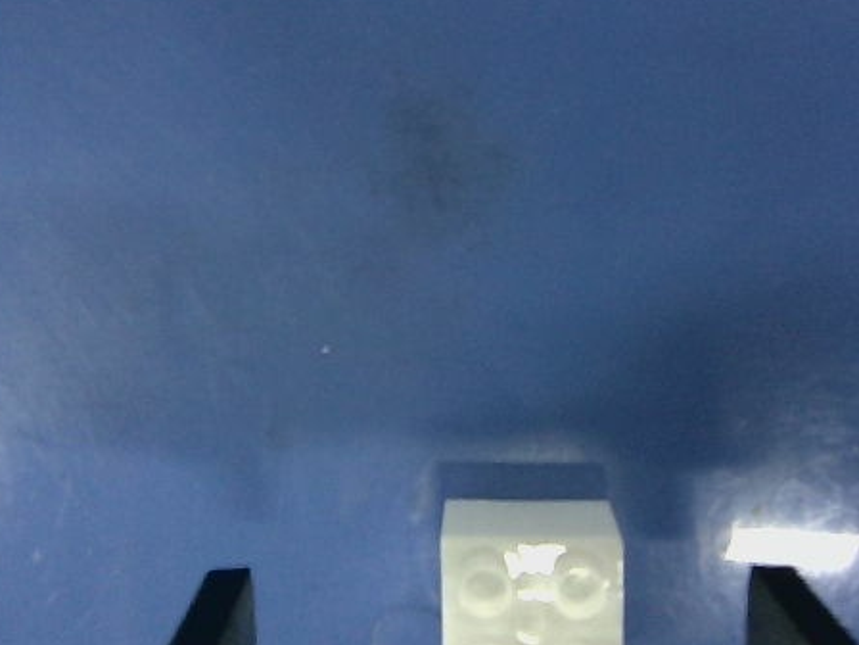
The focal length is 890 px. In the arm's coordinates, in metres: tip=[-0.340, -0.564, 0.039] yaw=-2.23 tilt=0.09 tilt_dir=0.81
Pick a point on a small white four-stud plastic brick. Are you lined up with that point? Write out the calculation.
Small white four-stud plastic brick: pixel (532, 569)
Where the gripper would land: (506, 554)
Error right in the picture ~ 0.005 m
Error up in the picture ~ -0.003 m
Picture right, in the arm's axes = (cos(yaw), sin(yaw)) = (cos(-2.23), sin(-2.23)) = (-0.612, -0.790)
Picture up, in the arm's axes = (-sin(yaw), cos(yaw)) = (0.790, -0.612)
Move = error right * picture right + error up * picture up = 0.005 * (-0.612, -0.790) + (-0.003) * (0.790, -0.612) = (-0.005, -0.002) m
Goal = tip + move = (-0.340, -0.564) + (-0.005, -0.002) = (-0.345, -0.566) m
Length of the move = sqrt((-0.005)**2 + (-0.002)**2) = 0.005 m
Lined up (within 0.02 m)? 0.005 < 0.02, so yes
